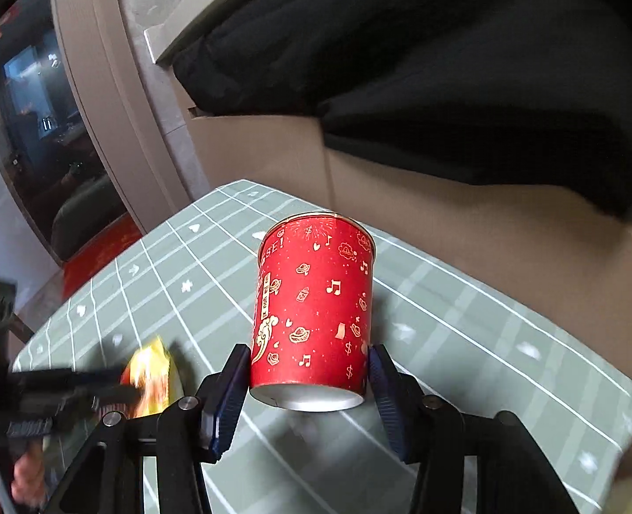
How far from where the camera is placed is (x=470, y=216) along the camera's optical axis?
19.2 cm

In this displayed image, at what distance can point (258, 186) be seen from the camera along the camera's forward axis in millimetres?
395

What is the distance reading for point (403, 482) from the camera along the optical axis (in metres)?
0.108

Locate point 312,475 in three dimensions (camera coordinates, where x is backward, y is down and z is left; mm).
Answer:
(-119, 126, 1)

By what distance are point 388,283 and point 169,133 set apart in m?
0.643

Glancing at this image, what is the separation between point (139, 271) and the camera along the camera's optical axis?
28.6 cm

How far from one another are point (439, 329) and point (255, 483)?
6.49 inches

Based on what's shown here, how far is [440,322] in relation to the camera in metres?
0.184

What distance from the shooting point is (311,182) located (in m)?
0.340

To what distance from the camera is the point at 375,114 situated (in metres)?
0.186

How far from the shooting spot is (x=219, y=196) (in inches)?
15.41

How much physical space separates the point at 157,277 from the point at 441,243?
0.991 ft

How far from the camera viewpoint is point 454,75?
4.65 inches

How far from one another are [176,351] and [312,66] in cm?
26.9

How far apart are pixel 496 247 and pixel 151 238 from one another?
41.2 cm

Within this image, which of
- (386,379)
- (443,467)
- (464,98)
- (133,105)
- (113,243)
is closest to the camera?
(443,467)

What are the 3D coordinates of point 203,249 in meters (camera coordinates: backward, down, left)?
(-0.297, -0.011, 0.131)

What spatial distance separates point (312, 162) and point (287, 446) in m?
0.291

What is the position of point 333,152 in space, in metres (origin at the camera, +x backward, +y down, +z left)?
(-0.279, -0.114, -0.019)

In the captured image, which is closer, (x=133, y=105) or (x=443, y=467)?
(x=443, y=467)

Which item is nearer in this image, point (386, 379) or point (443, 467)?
point (443, 467)

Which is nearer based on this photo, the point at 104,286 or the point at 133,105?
the point at 104,286

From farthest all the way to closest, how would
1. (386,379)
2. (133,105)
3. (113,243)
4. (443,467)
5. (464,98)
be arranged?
(113,243), (133,105), (464,98), (386,379), (443,467)
